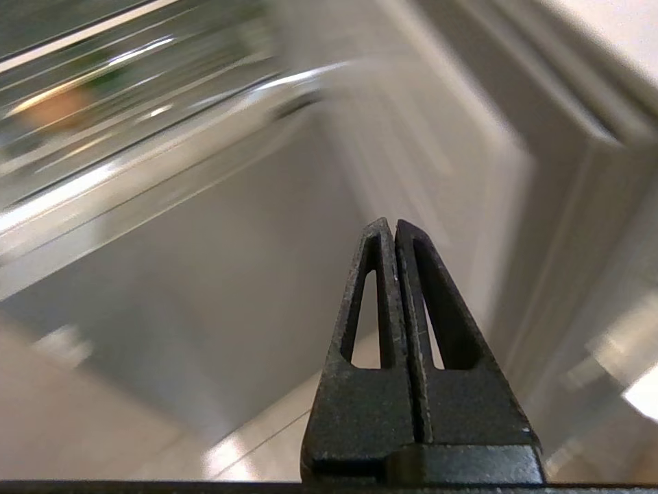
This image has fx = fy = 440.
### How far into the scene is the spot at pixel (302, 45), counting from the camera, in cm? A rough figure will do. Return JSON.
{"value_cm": 67}

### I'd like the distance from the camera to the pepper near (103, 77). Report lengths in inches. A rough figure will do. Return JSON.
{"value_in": 24}

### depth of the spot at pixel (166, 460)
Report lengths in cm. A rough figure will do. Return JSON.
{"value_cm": 123}

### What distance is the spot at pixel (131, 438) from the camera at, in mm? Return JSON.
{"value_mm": 1131}

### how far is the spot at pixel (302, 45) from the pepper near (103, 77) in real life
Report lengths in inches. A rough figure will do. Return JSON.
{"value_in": 11}

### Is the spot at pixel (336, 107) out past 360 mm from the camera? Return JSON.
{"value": true}

